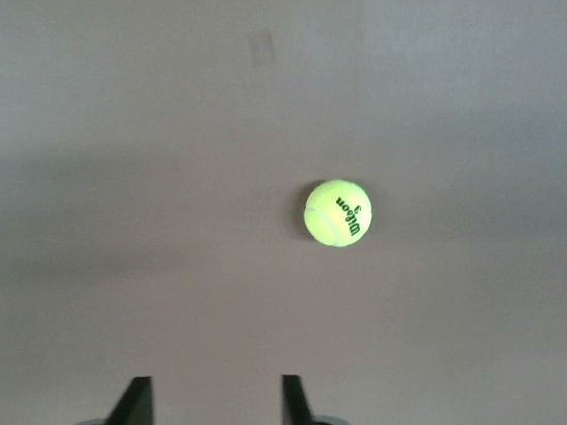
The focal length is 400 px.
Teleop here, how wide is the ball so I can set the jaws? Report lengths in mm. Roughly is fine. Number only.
64
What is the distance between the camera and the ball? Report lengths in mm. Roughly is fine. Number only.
389
